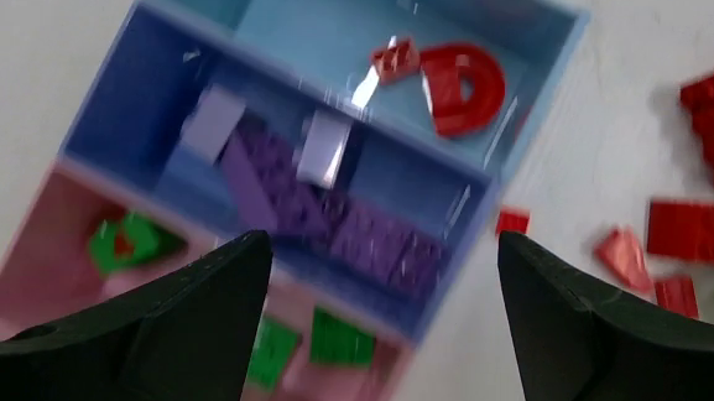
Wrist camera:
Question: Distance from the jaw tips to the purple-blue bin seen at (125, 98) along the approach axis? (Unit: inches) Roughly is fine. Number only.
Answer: 3

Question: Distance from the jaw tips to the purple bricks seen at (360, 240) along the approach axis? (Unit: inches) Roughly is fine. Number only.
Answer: 2

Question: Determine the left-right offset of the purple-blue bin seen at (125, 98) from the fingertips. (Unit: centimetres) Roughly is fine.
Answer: left: 12

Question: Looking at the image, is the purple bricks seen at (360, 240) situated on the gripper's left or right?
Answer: left

